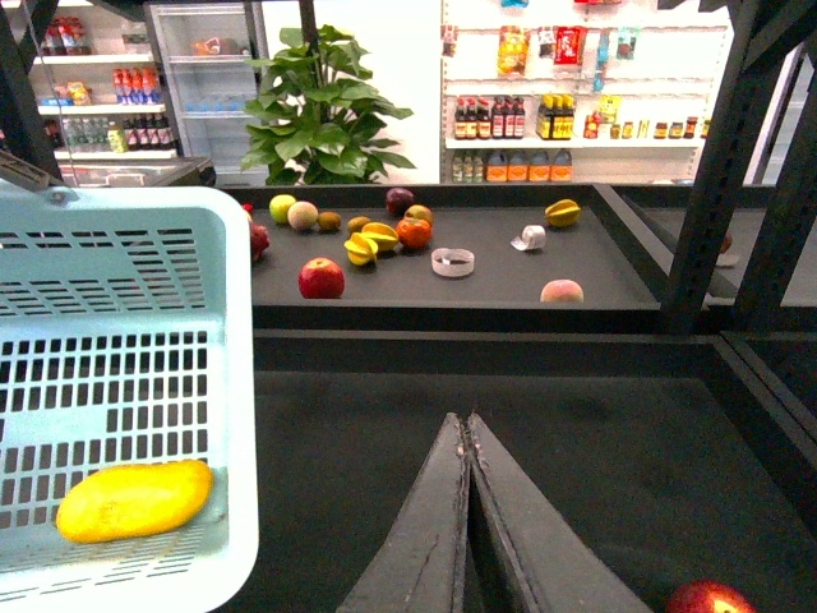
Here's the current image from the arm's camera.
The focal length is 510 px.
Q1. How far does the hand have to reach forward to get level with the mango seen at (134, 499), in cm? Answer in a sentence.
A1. Along the gripper's pointing direction, the mango seen at (134, 499) lies ahead of the fingertips by 20.8 centimetres.

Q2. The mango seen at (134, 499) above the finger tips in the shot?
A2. No.

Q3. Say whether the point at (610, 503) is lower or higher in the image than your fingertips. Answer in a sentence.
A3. The point at (610, 503) is lower in the image.

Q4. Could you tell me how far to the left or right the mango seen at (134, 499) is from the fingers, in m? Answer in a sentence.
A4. The lateral move that lines the hand up with the mango seen at (134, 499) is 0.237 metres to the left.

